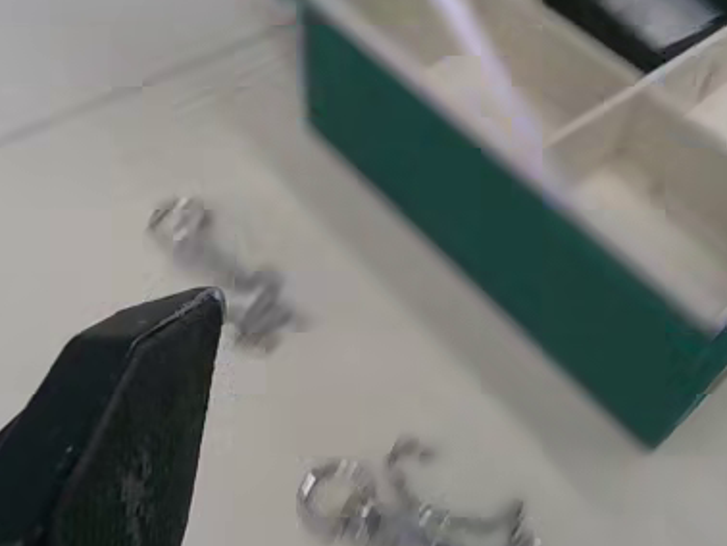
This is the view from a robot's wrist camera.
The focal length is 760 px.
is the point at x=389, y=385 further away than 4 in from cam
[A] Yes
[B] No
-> [A]
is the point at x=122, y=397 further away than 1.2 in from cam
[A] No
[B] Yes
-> [B]
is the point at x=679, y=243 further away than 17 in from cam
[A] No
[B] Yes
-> [A]
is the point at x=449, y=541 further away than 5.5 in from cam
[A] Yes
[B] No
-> [A]
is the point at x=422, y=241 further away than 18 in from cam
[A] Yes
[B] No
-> [B]
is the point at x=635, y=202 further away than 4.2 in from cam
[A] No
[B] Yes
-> [B]
